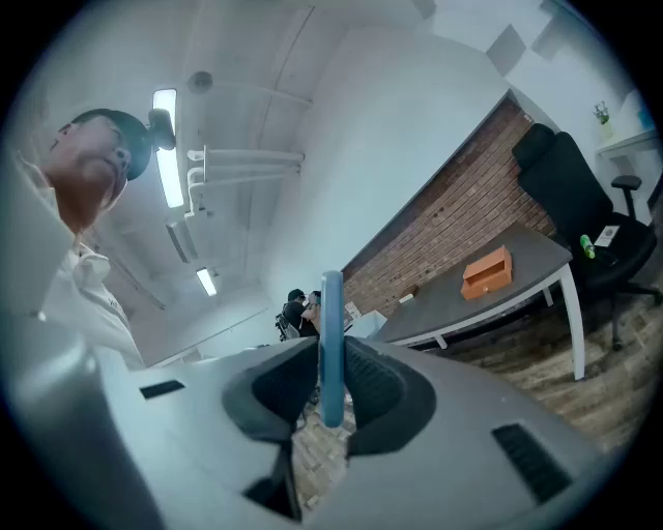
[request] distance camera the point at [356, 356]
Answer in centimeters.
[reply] about 9.0 centimeters
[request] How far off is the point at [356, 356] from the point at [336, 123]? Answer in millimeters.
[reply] about 1885 millimeters
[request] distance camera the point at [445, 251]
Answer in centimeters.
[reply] about 113.8 centimeters
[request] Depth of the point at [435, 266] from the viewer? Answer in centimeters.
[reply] about 124.0 centimeters
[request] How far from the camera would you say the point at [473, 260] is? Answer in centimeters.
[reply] about 87.7 centimeters
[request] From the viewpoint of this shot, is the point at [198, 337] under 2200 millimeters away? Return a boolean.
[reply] false
